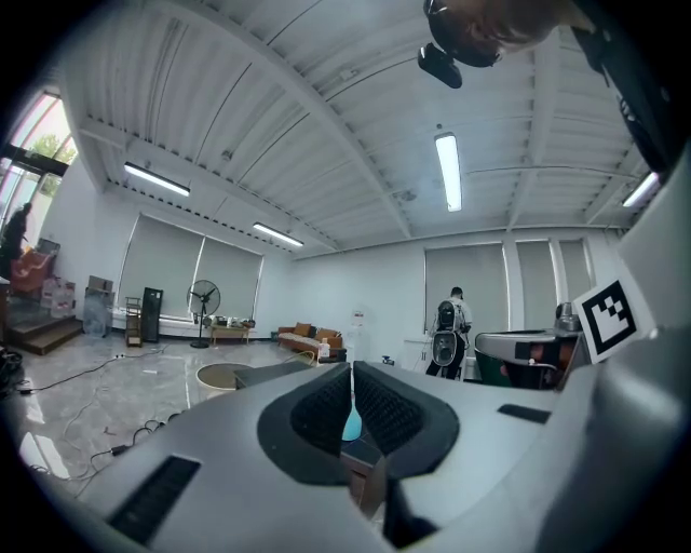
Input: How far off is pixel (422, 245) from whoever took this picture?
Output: ~3.08 meters
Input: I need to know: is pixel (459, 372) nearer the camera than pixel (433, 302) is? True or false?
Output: true
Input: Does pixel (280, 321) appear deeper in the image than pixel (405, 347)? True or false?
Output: true
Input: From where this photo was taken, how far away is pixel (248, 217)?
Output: ~3.04 meters
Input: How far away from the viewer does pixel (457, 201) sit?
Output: ~1.65 meters
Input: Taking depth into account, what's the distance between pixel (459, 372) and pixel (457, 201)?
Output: ~2.30 meters
